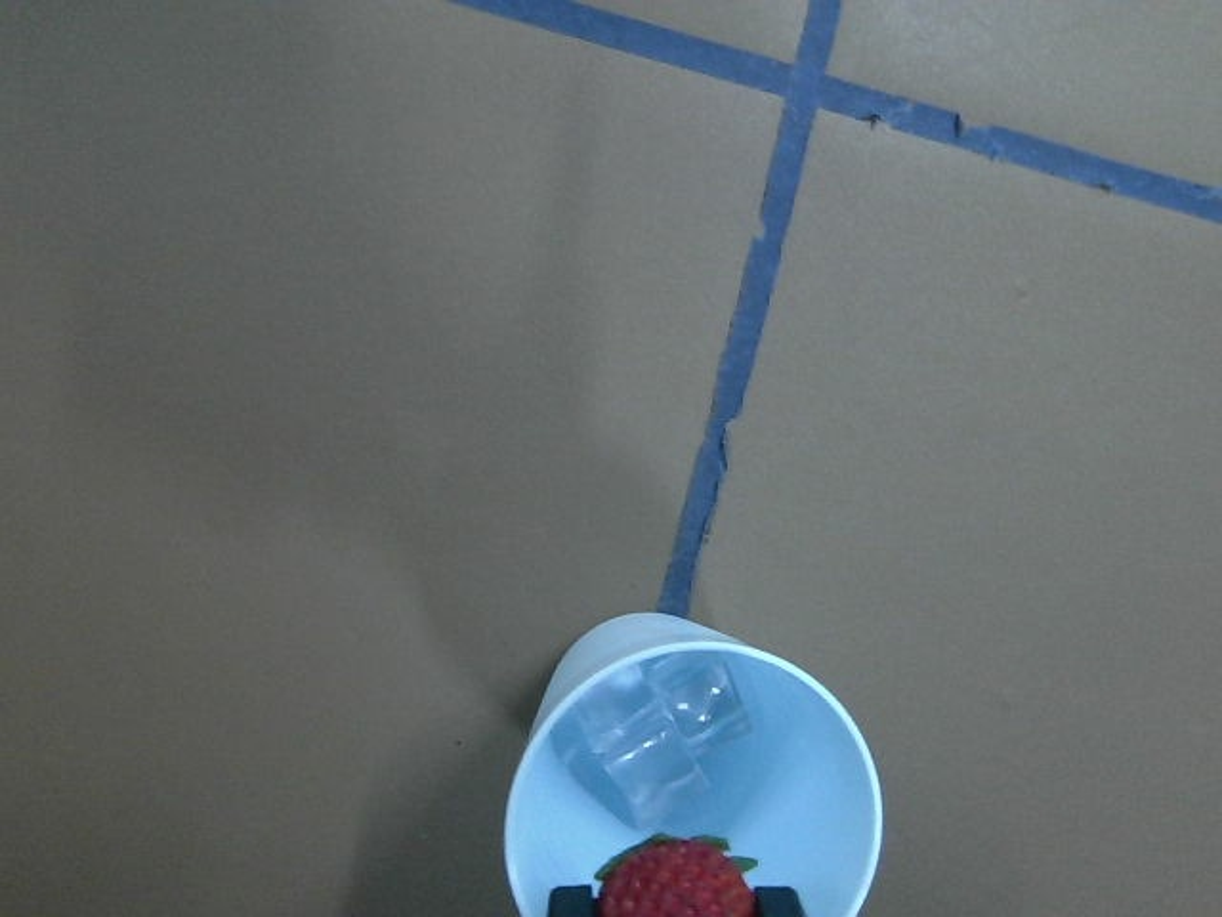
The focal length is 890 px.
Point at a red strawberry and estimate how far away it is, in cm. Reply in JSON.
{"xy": [669, 877], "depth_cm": 15.7}
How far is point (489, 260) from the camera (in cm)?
25.3
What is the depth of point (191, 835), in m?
0.250
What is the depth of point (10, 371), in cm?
24.1
